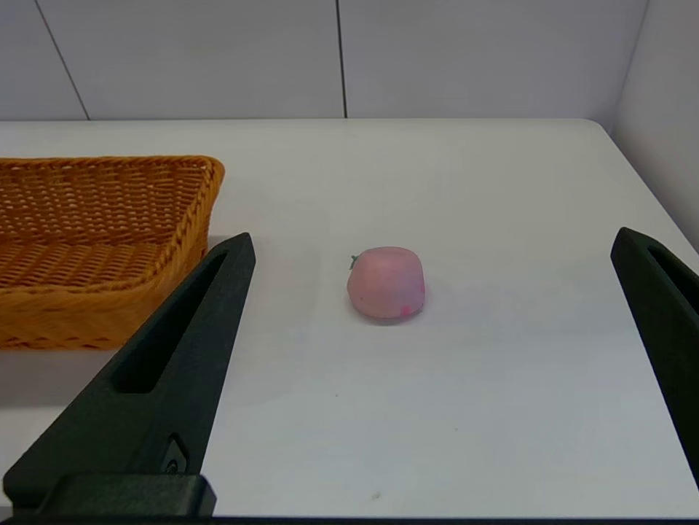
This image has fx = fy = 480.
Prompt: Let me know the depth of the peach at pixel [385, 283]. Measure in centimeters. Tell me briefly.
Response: The depth of the peach at pixel [385, 283] is 38.1 cm.

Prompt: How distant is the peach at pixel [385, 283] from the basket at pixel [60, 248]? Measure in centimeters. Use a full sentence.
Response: The estimated distance from the peach at pixel [385, 283] to the basket at pixel [60, 248] is 34.8 cm.

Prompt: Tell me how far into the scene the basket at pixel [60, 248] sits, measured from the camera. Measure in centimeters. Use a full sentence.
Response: The camera sees the basket at pixel [60, 248] at a depth of 47.7 cm.

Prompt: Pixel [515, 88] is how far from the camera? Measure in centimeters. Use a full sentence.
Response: In this image, the depth of pixel [515, 88] is roughly 65.1 cm.

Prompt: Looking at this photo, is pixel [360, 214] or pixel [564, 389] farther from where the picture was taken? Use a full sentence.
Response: Measured from the camera, the farther of pixel [360, 214] and pixel [564, 389] is pixel [360, 214].

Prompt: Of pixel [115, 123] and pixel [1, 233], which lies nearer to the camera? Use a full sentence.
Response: Of the two, pixel [115, 123] and pixel [1, 233], the one nearest the camera is pixel [1, 233].

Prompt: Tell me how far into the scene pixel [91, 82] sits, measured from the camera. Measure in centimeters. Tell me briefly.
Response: Pixel [91, 82] lies at roughly 66.6 cm from the camera.

